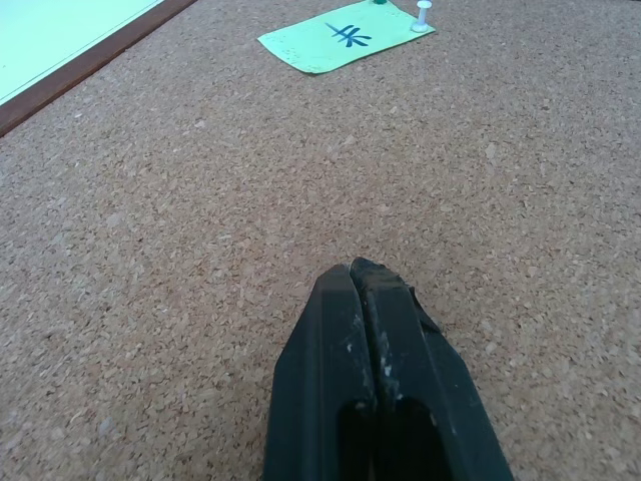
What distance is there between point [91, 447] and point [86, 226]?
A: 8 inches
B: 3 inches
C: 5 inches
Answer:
B
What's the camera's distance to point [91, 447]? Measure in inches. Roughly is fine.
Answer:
3 inches
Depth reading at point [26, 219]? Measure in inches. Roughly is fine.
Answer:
5 inches
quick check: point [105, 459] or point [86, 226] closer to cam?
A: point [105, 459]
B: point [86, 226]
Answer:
A
